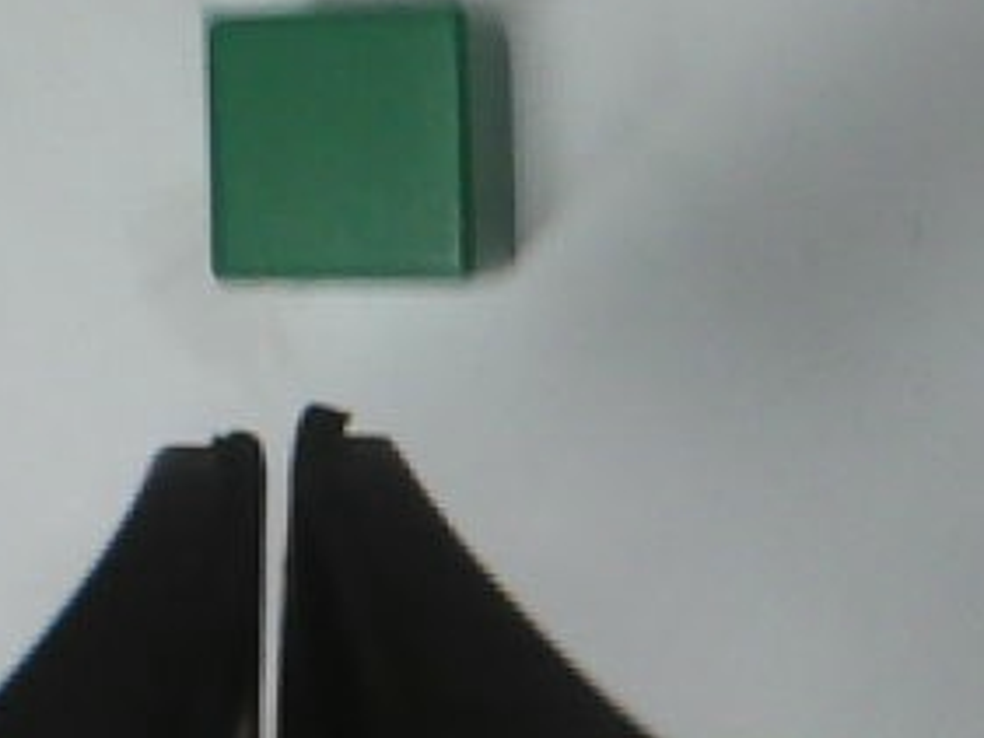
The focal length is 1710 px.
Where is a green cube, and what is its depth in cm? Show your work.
Pixel: (365, 166)
Opposite edges: (358, 6), (364, 279)
Size in the image = √((364 − 358)² + (279 − 6)²) = 273 px
True size ≈ 4.9 cm
Depth = focal length × true size / size in the image = 1710 × 4.9 / 273 = 30.7 cm
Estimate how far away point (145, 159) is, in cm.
36.9
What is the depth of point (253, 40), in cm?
31.2
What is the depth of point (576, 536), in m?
0.34
